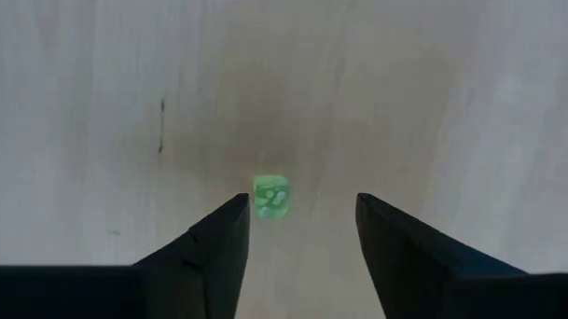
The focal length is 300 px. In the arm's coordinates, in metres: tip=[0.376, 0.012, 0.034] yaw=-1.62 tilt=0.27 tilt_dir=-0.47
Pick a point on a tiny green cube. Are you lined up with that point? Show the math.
Tiny green cube: pixel (270, 197)
Going straight down, the gripper lands at: (291, 195)
Error right in the image ≈ -0.008 m
Error up in the image ≈ 0.000 m
Image right, in the arm's axes = (cos(yaw), sin(yaw)) = (cos(-1.62), sin(-1.62)) = (-0.049, -0.999)
Image up, in the arm's axes = (-sin(yaw), cos(yaw)) = (0.999, -0.049)
Move = error right × image right + error up × image up = -0.008 × (-0.049, -0.999) + 0.000 × (0.999, -0.049) = (0.000, 0.008) m
Goal = tip + move = (0.376, 0.012) + (0.000, 0.008) = (0.376, 0.020) m
Distance to move = √(0.000² + 0.008²) = 0.008 m
Lined up (within 0.02 m)? 0.008 < 0.02, so yes
